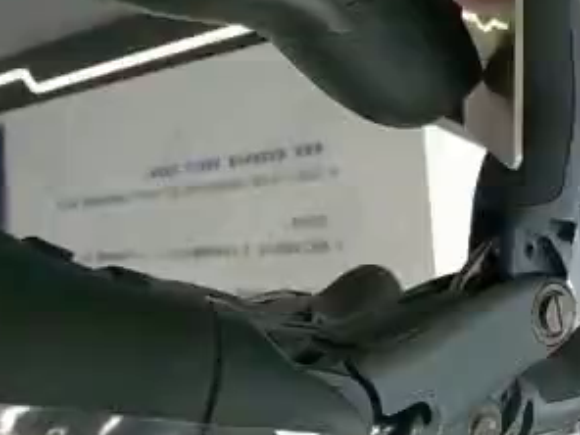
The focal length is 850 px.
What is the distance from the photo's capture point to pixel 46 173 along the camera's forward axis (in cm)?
607.1

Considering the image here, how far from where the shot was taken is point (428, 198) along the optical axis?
3468 millimetres

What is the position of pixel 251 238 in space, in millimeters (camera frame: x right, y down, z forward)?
(-164, 94, 4343)

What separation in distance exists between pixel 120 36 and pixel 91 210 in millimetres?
1082

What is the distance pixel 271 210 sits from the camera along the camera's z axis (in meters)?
4.226

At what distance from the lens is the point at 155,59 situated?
5145 millimetres

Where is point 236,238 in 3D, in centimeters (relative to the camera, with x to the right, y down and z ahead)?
(-24.3, 9.5, 443.6)

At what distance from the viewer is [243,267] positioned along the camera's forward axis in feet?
14.357

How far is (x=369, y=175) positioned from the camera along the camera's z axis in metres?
3.720

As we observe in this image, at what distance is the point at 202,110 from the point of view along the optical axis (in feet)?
15.430

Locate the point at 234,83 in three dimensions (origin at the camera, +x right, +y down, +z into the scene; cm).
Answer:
(-27.0, -69.7, 450.6)

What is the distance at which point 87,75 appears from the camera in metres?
5.755

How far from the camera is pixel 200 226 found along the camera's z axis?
4674 mm
